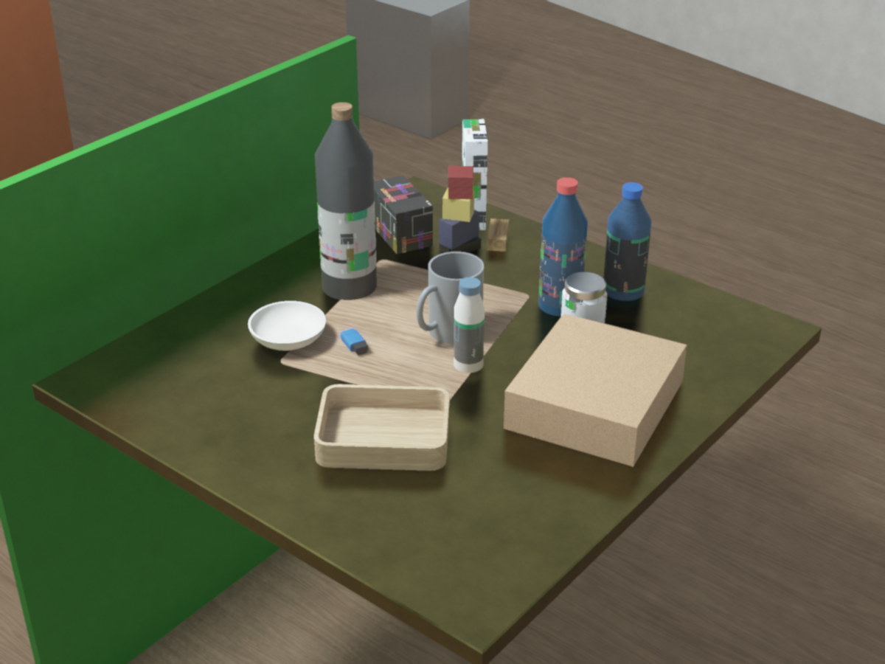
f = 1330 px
Q1. Report the depth value at the bottle at (469, 327).
A1. approximately 1.90 m

Q2. Estimate the camera's range to the tray at (383, 427).
A2. approximately 1.83 m

Q3. What's the depth of the surface at (561, 251) in this frame?
A3. approximately 2.01 m

Q4. Looking at this photo, is the surface at (8, 60) or the box at (595, 389) farther from where the picture was taken?
A4. the surface at (8, 60)

